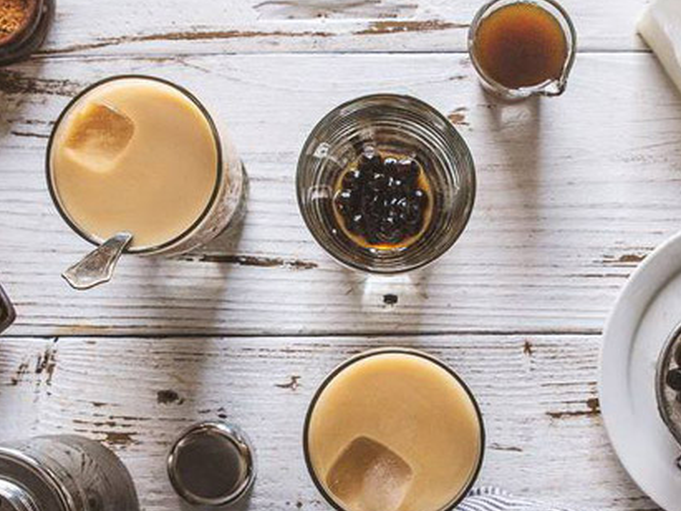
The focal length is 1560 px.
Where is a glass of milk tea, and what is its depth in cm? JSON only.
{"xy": [141, 171], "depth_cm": 74.1}
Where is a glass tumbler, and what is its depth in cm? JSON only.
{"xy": [386, 138], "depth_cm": 78.2}
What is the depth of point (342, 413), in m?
0.742
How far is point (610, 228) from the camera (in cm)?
80.1
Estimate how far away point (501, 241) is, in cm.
80.1
